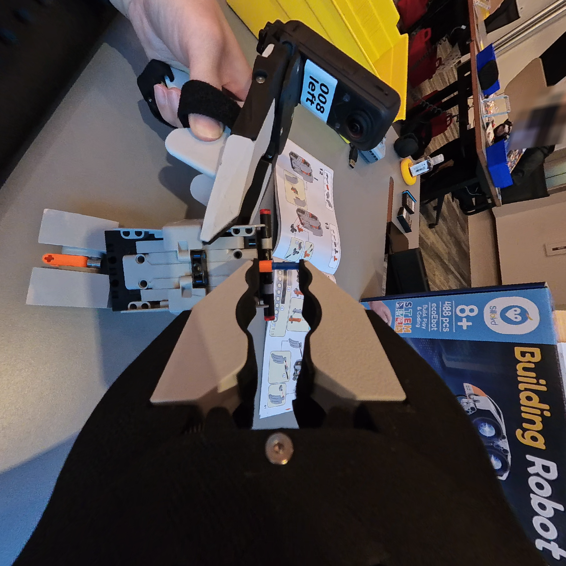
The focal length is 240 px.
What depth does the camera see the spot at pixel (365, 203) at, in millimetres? about 474 millimetres
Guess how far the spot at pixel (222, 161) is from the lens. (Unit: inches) about 5.4 inches
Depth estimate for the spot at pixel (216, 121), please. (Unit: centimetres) about 14.8 centimetres
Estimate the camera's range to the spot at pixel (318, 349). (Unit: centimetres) about 7.8 centimetres
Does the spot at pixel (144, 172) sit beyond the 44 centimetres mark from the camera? no
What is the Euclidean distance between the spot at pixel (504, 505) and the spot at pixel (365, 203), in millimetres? about 489 millimetres
